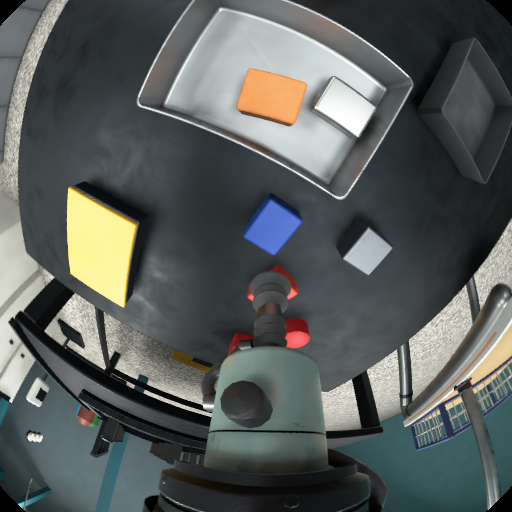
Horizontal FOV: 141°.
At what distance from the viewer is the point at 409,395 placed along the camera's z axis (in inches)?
19.40

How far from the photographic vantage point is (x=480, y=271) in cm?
117.0

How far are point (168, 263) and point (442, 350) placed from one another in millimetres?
3448

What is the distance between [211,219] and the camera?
9.04 inches

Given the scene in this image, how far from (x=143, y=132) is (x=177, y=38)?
110 mm

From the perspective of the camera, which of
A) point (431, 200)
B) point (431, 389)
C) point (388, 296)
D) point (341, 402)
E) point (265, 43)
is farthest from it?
point (341, 402)

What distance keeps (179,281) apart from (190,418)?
63.4 centimetres

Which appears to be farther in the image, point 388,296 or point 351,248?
point 388,296

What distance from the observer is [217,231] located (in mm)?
237

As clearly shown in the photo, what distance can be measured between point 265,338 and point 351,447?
26.412ft

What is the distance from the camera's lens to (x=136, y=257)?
251mm

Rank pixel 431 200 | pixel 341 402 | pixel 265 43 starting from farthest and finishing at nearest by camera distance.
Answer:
pixel 341 402 → pixel 431 200 → pixel 265 43

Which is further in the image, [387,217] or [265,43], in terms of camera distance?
[387,217]

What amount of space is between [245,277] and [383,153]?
226 millimetres

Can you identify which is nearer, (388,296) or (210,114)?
(210,114)

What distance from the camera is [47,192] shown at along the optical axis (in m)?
0.210

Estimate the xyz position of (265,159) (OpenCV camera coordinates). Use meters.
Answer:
(0.009, -0.096, 0.192)

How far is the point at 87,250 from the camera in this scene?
22.3 centimetres

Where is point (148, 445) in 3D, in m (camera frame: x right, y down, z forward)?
(-2.902, 5.116, 3.373)

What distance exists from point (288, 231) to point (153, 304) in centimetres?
25.5

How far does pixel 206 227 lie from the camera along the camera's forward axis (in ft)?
0.771

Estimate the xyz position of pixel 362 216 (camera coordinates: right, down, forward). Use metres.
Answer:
(0.123, -0.046, 0.215)

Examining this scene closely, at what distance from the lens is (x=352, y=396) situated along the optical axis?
2454 mm
